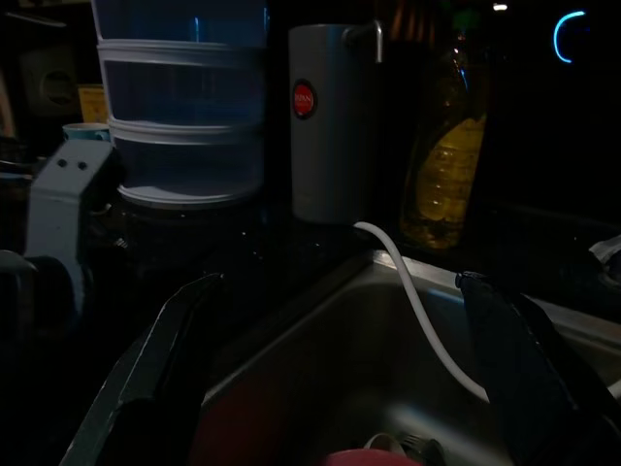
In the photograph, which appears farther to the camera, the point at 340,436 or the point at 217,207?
the point at 217,207

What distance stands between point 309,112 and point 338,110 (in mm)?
37

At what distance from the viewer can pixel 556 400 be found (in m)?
0.07

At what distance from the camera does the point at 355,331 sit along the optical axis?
438 mm

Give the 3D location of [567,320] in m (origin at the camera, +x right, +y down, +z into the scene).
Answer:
(0.253, 0.096, 0.384)

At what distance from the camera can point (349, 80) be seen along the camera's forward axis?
452 mm

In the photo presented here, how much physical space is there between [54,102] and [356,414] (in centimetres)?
83.2

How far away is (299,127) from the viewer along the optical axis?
1.634 feet

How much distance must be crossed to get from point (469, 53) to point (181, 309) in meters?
0.43

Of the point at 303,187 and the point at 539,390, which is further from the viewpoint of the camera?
the point at 303,187

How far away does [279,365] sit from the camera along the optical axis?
1.141ft

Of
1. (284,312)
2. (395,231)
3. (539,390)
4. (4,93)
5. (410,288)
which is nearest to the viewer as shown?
(539,390)

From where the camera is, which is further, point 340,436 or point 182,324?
point 340,436

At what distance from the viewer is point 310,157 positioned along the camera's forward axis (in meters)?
0.50

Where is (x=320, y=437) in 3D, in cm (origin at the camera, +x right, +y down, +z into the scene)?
(1.0, 23.3, 42.2)

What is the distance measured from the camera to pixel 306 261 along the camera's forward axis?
1.434 ft

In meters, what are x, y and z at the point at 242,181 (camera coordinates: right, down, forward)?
(-0.105, -0.065, 0.591)

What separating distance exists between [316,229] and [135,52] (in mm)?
319

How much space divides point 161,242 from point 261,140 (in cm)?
22.6

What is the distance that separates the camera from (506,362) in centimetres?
8.3

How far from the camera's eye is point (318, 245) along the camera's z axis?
1.565 ft

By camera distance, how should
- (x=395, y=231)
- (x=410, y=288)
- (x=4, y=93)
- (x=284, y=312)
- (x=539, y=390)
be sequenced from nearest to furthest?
1. (x=539, y=390)
2. (x=284, y=312)
3. (x=410, y=288)
4. (x=395, y=231)
5. (x=4, y=93)

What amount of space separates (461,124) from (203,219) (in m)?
0.34
